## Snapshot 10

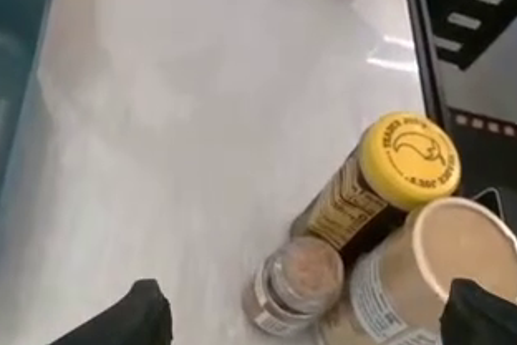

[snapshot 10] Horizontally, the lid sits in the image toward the right.
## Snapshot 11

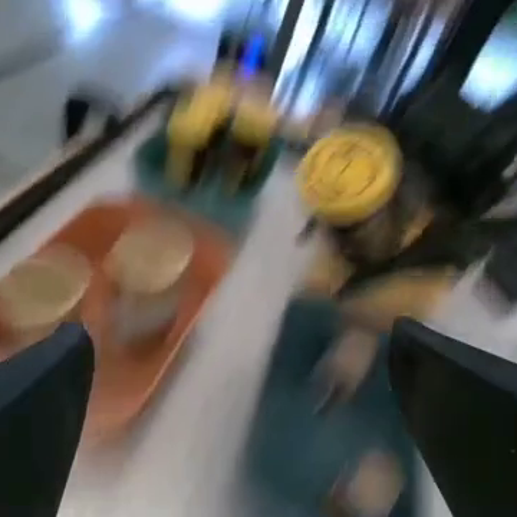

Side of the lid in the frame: right.
